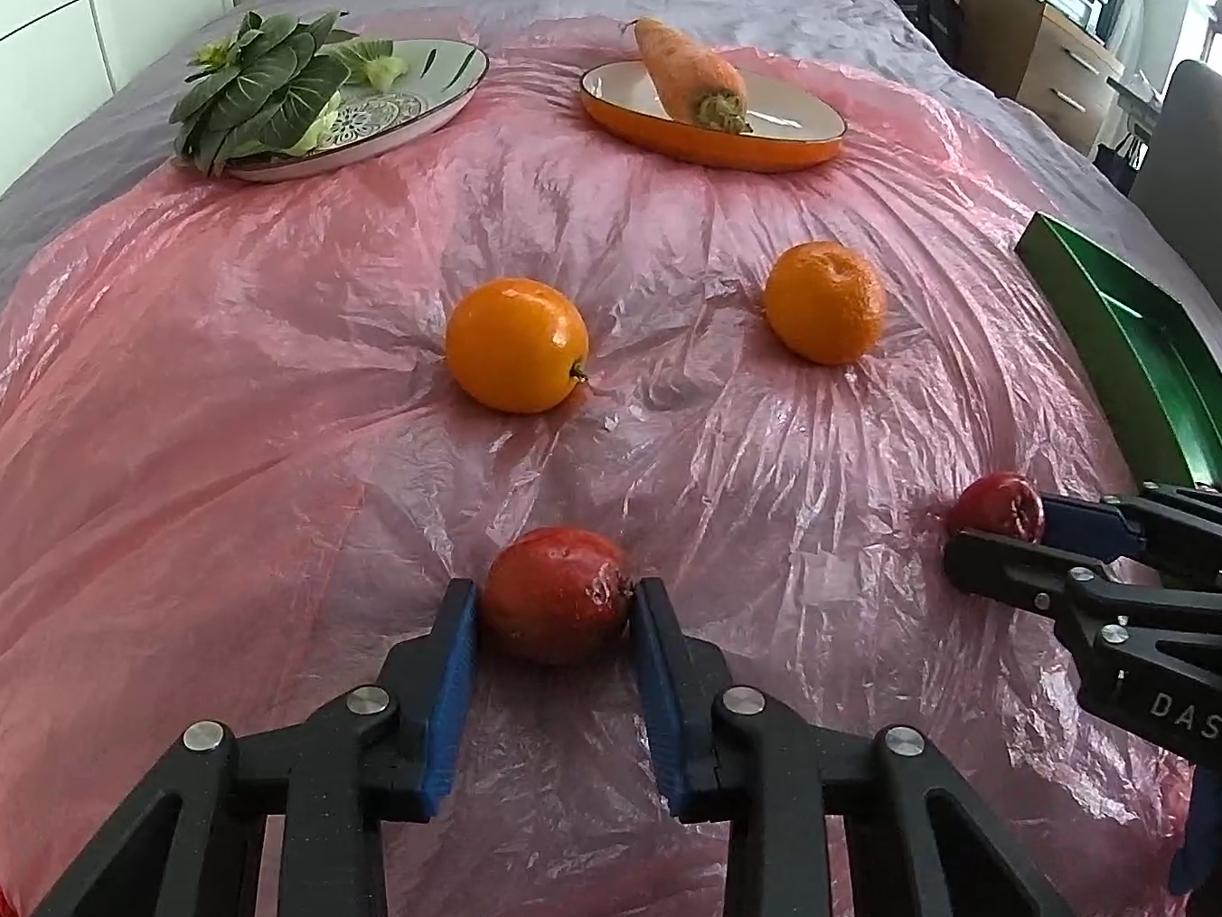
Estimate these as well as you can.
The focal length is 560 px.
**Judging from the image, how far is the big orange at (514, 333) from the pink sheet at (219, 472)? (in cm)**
About 8.9 centimeters apart.

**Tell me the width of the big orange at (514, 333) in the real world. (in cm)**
4.0 centimeters, roughly.

